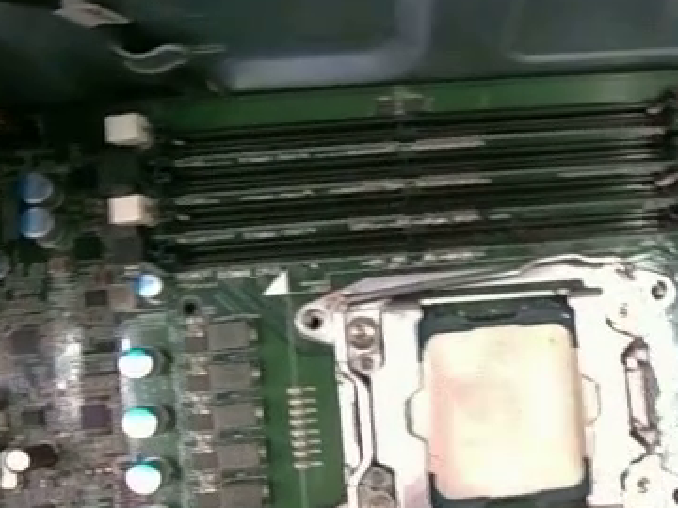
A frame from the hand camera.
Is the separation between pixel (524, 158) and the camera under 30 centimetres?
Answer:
yes
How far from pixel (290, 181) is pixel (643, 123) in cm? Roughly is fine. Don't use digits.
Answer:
ten centimetres
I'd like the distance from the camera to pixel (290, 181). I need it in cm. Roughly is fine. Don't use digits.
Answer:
twenty-one centimetres
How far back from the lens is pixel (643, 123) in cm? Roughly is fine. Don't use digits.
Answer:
twenty centimetres
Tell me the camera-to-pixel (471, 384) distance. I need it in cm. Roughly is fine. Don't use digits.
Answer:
nineteen centimetres
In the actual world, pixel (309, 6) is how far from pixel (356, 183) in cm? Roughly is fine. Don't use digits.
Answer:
five centimetres
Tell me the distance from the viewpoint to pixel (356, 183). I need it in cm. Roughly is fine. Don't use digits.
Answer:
twenty-one centimetres
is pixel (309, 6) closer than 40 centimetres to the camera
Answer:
yes
